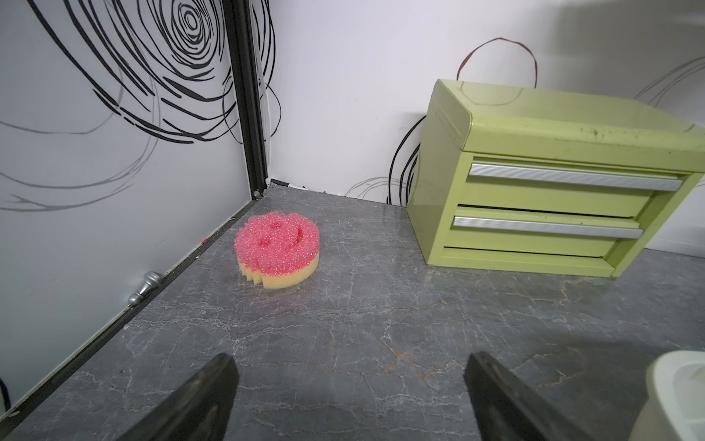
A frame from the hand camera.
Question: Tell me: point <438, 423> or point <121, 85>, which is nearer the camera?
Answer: point <438, 423>

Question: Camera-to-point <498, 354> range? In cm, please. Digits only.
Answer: 24.1

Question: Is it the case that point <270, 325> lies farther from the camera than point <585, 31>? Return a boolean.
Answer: false

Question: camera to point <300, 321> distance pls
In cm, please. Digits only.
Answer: 25.4

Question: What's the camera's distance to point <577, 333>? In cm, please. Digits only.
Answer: 26.7

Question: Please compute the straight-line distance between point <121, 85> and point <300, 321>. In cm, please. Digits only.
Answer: 30.5

